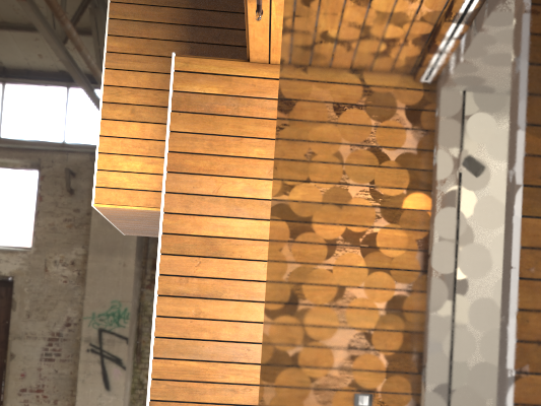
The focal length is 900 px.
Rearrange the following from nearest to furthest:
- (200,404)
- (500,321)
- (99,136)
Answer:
(500,321) → (200,404) → (99,136)

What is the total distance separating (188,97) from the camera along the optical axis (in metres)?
6.02

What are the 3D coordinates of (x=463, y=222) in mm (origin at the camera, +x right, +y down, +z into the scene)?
(292, 29, 1351)

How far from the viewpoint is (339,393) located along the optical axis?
131 centimetres

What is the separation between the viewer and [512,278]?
1.34 m

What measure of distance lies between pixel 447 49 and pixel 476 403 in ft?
1.78

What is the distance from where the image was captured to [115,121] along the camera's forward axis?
7210 millimetres

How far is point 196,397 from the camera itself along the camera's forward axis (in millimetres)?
5684

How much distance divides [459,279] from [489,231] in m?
0.09

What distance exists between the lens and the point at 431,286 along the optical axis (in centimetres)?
133

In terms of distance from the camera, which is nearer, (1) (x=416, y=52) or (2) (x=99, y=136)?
(1) (x=416, y=52)

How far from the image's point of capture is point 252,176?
5.94 meters

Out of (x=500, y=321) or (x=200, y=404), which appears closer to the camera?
(x=500, y=321)

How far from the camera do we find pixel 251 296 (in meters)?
5.80

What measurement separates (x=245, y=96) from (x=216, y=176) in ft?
1.84

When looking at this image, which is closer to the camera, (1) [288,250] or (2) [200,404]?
(1) [288,250]

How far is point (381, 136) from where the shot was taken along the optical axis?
1.37 m

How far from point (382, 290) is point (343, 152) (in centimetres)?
22

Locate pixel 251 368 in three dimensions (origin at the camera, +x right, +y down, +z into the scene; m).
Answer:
(-0.13, 1.06, 5.72)

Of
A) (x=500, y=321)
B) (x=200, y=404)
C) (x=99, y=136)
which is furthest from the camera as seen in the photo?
(x=99, y=136)

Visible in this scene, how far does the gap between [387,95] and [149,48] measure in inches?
241

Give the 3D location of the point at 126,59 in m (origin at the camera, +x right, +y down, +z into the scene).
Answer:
(-1.12, -1.11, 7.30)

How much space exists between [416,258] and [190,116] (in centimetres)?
476
